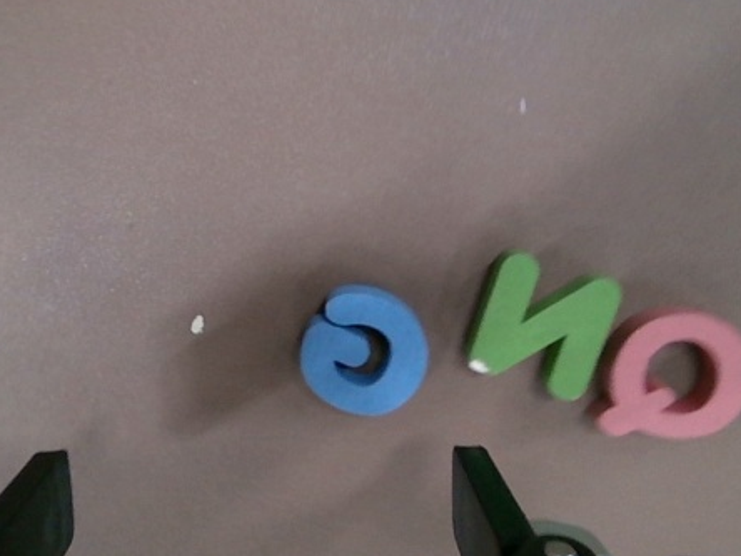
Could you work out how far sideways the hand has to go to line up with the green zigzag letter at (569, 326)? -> Just about 75 millimetres to the right.
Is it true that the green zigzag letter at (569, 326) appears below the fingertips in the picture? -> No.
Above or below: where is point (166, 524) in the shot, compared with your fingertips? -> Point (166, 524) appears below the fingertips in the shot.
